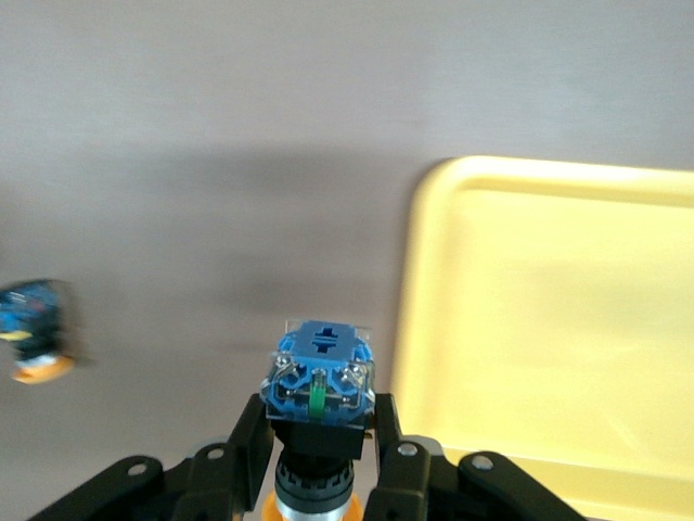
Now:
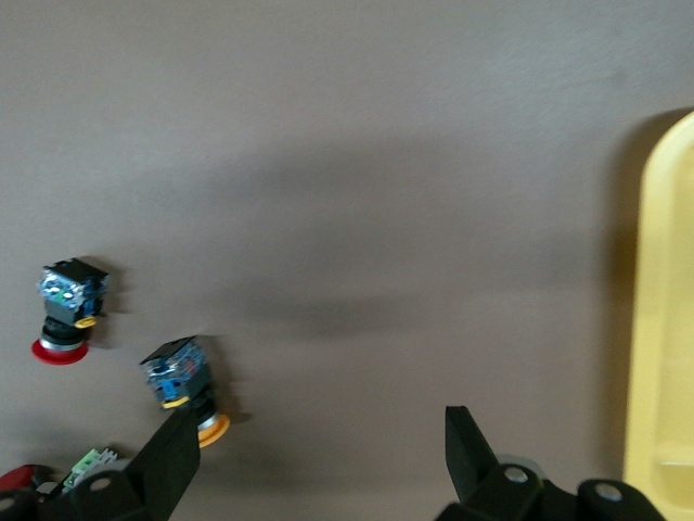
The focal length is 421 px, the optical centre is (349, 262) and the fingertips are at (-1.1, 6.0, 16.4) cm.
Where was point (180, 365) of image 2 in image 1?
[28, 303]
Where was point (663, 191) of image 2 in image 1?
[436, 219]
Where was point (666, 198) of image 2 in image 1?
[438, 225]
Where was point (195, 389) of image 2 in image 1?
[39, 327]
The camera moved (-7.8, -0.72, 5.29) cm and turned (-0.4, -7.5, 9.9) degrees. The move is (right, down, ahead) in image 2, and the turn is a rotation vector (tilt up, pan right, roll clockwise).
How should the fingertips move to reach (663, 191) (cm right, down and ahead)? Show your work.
In image 1: (436, 219)
Lens distortion: small
Corrected for the turn = (436, 219) rotated by (0.4, 7.5, -9.9) degrees = (486, 195)
Parallax in x = 486 − 663 = -177 px
Pixels from centre = 486 − 349 = 137 px
Depth = (focal length × move right − pixels from centre × move ahead) / parallax = (421 × (-7.8) − 137 × 5.29) / (-177) = (-3283.8 − 724.73) / (-177) = -4008.53 / (-177) = 22.6 cm
Right of the camera ≈ 17.1 cm
Down from the camera ≈ -3.8 cm
Offset = (right, down, depth) − fingertips = (17.1, -3.8, 22.6) − (-1.1, 6.0, 16.4) = (18.2, -9.8, 6.2) cm
Would the fingertips close on that exact spot? no
